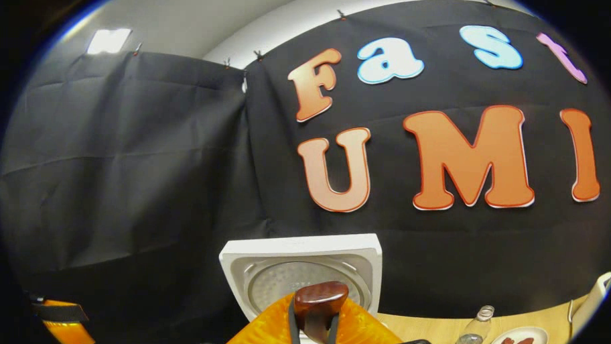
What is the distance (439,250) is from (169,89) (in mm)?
1216

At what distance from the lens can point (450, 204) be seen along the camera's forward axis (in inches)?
19.07

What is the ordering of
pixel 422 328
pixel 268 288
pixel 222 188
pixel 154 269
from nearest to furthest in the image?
1. pixel 268 288
2. pixel 422 328
3. pixel 154 269
4. pixel 222 188

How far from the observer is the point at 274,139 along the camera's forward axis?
0.937 meters

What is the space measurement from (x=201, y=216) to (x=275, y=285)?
0.635 metres

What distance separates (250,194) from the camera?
97.9 centimetres

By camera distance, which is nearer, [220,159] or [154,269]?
[154,269]

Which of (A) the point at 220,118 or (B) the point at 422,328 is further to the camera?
(A) the point at 220,118

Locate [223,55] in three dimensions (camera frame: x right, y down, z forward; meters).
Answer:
(-0.604, -1.003, 1.297)

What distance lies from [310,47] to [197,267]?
1.145 meters

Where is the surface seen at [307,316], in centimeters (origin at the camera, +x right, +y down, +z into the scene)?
(0.1, 8.2, 8.6)

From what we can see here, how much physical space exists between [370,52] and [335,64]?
146 millimetres

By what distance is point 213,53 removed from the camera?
54.69 inches

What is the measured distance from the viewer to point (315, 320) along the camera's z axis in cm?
8.5

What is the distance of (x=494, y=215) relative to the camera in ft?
1.312

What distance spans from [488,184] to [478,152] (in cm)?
9.9

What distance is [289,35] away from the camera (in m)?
0.920

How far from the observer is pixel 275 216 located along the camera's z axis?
3.039 ft

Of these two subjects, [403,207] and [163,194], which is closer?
[403,207]

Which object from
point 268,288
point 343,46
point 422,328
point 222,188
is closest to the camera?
point 268,288

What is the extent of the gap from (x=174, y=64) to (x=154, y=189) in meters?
0.671

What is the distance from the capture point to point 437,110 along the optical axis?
1.693 feet

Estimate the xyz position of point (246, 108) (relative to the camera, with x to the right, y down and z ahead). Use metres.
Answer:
(-0.306, -0.377, 1.052)
